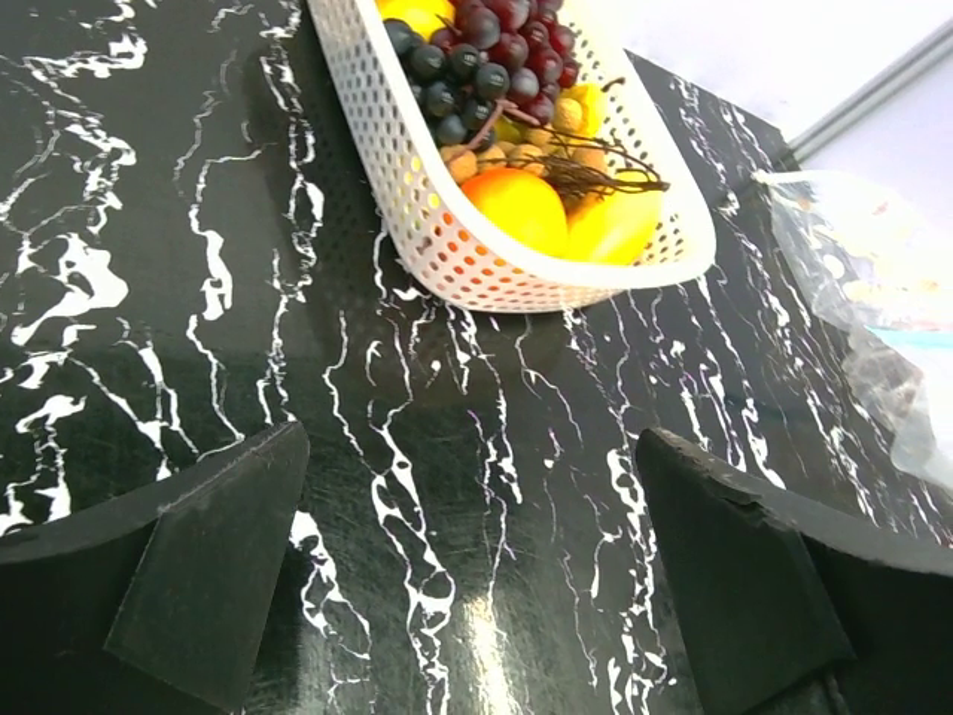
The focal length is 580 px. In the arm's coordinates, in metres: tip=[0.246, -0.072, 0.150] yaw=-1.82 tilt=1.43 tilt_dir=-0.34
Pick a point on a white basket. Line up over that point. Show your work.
White basket: pixel (454, 252)
Spot straight below the gripper: (304, 550)
Gap right in the image ~ 0.040 m
Gap up in the image ~ 0.148 m
Image right, in the arm's axes = (cos(yaw), sin(yaw)) = (cos(-1.82), sin(-1.82)) = (-0.247, -0.969)
Image up, in the arm's axes = (-sin(yaw), cos(yaw)) = (0.969, -0.247)
Move = gap right * image right + gap up * image up = 0.040 * (-0.247, -0.969) + 0.148 * (0.969, -0.247) = (0.134, -0.075) m
Goal = tip + move = (0.246, -0.072) + (0.134, -0.075) = (0.380, -0.147) m
Length of the move = sqrt(0.134**2 + (-0.075)**2) = 0.154 m
Already lined up (within 0.02 m)? 0.154 >= 0.02, so no
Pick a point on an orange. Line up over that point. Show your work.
Orange: pixel (521, 204)
Spot straight below the gripper: (304, 550)
Gap right in the image ~ 0.070 m
Gap up in the image ~ 0.182 m
Image right, in the arm's axes = (cos(yaw), sin(yaw)) = (cos(-1.82), sin(-1.82)) = (-0.247, -0.969)
Image up, in the arm's axes = (-sin(yaw), cos(yaw)) = (0.969, -0.247)
Move = gap right * image right + gap up * image up = 0.070 * (-0.247, -0.969) + 0.182 * (0.969, -0.247) = (0.159, -0.113) m
Goal = tip + move = (0.246, -0.072) + (0.159, -0.113) = (0.405, -0.185) m
Length of the move = sqrt(0.159**2 + (-0.113)**2) = 0.195 m
Already lined up (within 0.02 m)? 0.195 >= 0.02, so no
